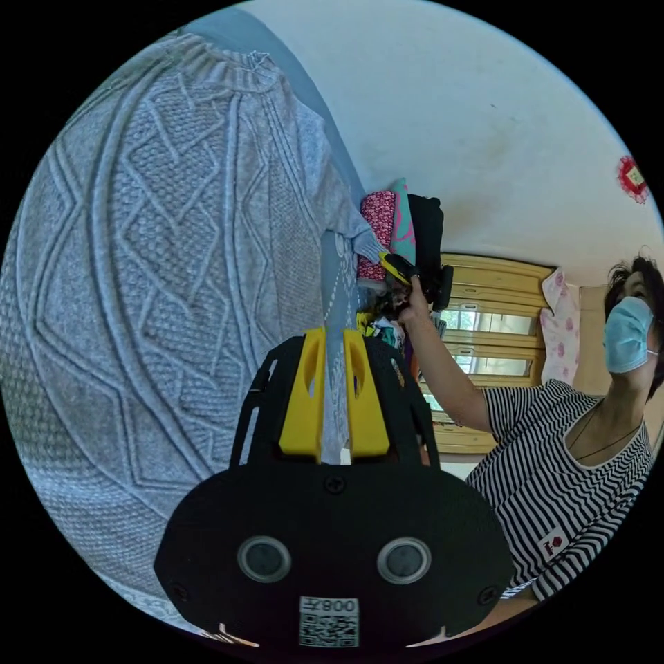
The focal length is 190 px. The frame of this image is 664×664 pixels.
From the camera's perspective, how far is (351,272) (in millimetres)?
643

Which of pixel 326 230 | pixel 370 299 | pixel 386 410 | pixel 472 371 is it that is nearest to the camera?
pixel 386 410

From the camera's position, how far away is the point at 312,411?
0.244ft

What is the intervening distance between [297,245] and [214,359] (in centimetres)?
20.2

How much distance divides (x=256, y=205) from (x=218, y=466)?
0.31 meters

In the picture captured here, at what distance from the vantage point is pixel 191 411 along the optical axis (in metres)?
0.14

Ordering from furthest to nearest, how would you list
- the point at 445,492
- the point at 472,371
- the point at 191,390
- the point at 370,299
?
the point at 472,371 → the point at 370,299 → the point at 191,390 → the point at 445,492

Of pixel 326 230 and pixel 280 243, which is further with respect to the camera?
pixel 326 230

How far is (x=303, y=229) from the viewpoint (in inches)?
11.12

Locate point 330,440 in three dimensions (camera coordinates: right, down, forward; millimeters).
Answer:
(-12, 312, 533)

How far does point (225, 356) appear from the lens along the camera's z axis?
18.6 centimetres

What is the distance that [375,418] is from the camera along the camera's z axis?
7.2 cm

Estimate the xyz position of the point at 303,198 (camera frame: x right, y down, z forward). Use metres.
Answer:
(-0.050, -0.223, 0.264)

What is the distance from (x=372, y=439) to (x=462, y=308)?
202.3 centimetres

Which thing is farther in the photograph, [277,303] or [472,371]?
[472,371]

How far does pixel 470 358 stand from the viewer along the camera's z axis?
5.699 feet

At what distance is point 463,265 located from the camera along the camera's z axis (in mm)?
1548

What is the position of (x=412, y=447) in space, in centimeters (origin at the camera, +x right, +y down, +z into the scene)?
(2.8, 4.0, 6.0)

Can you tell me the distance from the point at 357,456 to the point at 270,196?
283 millimetres

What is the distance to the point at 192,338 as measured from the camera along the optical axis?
14.6 centimetres

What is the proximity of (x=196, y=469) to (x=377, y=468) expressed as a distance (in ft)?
0.67

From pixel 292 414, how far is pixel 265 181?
0.871 feet

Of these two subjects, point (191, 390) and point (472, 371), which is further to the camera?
point (472, 371)
